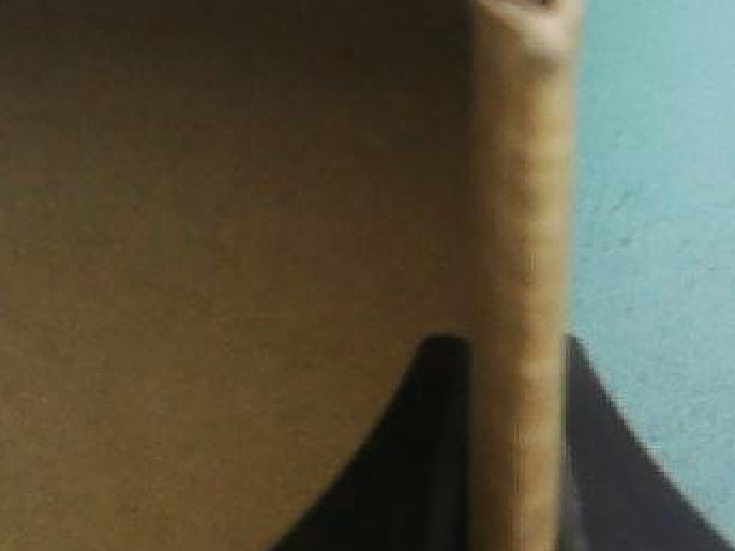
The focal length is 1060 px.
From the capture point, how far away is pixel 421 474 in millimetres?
91

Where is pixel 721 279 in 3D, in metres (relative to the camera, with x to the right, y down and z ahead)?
(0.139, 0.003, 0.409)

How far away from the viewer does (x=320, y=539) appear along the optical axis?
0.271ft

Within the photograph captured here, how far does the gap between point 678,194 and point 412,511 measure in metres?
0.366

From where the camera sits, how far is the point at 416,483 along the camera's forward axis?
0.089 meters

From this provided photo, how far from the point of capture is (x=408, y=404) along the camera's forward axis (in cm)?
10.3

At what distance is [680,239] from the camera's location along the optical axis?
419 mm

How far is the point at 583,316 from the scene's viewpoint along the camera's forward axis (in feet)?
1.360

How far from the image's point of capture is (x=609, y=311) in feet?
1.356

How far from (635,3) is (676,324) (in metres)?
0.156

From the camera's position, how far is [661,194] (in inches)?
16.84

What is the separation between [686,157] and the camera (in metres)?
0.432

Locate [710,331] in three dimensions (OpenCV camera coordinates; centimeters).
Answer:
(13.1, 2.2, 40.2)

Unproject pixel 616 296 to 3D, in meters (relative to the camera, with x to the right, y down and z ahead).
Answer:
(0.098, 0.009, 0.415)
